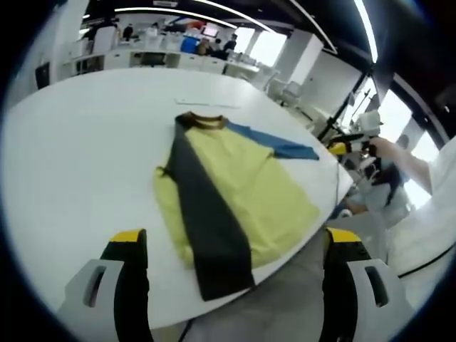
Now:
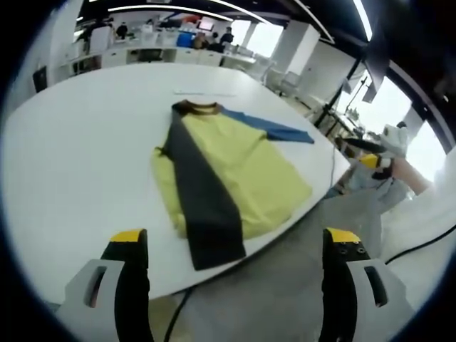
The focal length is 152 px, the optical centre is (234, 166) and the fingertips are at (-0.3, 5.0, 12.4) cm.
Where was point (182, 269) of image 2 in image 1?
[189, 300]
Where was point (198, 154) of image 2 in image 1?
[203, 174]
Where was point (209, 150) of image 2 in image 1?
[215, 170]
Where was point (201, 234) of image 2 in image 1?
[210, 266]
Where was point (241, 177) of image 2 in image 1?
[249, 200]
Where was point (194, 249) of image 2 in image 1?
[202, 281]
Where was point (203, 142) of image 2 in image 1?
[208, 161]
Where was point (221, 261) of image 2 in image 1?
[230, 291]
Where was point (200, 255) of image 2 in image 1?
[209, 286]
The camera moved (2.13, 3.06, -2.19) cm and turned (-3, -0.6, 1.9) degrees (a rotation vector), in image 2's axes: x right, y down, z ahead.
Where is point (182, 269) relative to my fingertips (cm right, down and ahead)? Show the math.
Match in image 1: (189, 300)
Lens distortion: too large to triangulate
Estimated depth: about 17.4 cm
Right of the camera: about -7.6 cm
Down from the camera: about 15.0 cm
Offset = (right, down, depth) - fingertips = (-7.6, 15.0, 17.4) - (-0.3, 5.0, 12.4) = (-7.3, 10.0, 5.0) cm
Between the fingers? no
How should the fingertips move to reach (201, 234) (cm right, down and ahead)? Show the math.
Match in image 1: (210, 266)
Lens distortion: too large to triangulate
Estimated depth: about 20.8 cm
Right of the camera: about -4.8 cm
Down from the camera: about 10.1 cm
Offset = (right, down, depth) - fingertips = (-4.8, 10.1, 20.8) - (-0.3, 5.0, 12.4) = (-4.5, 5.1, 8.4) cm
Between the fingers? no
